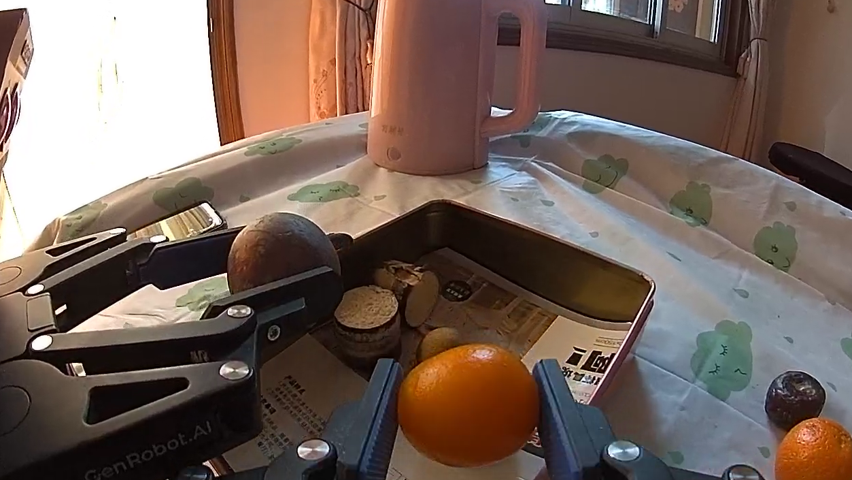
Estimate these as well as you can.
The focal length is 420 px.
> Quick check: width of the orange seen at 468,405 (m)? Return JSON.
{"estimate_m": 0.036}
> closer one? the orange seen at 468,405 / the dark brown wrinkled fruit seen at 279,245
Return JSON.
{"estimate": "orange"}
